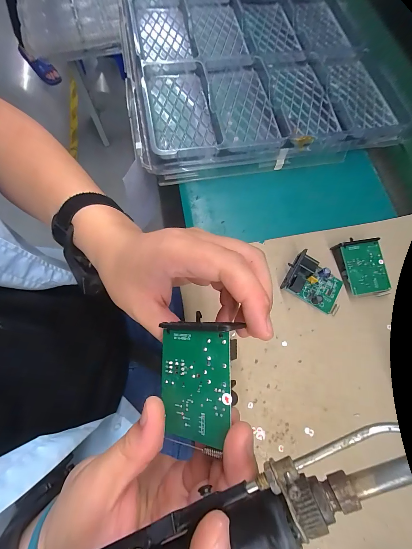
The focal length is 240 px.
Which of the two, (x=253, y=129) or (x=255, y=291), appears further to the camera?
(x=253, y=129)

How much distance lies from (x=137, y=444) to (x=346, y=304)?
27.2 centimetres

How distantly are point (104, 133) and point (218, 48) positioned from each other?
42.63 inches

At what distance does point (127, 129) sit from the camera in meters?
1.298

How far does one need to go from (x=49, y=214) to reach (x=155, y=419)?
239mm

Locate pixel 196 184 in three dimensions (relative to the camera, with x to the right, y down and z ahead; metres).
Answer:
(-0.014, -0.134, 0.360)

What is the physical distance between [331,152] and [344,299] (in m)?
0.219

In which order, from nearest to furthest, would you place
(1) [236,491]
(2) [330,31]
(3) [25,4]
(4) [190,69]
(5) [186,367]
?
(1) [236,491] < (5) [186,367] < (4) [190,69] < (2) [330,31] < (3) [25,4]

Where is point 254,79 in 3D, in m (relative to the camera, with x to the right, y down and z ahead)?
(0.076, -0.309, 0.380)

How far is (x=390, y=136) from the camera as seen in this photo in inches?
13.77

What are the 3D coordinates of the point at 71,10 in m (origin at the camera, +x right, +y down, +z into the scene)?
(-0.509, -0.997, 0.908)

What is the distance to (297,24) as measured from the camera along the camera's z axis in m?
0.423

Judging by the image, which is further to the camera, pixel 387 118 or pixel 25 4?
pixel 25 4

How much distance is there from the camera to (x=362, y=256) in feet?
0.983

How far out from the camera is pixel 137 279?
6.72 inches

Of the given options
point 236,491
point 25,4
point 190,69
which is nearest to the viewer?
point 236,491

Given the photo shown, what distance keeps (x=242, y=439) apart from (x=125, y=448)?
0.071m

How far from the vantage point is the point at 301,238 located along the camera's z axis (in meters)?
0.325

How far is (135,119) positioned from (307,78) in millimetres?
283

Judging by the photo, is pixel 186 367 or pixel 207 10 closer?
pixel 186 367

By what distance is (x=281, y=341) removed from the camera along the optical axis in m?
0.284

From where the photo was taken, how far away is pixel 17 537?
18.4 centimetres

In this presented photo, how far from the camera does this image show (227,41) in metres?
0.415
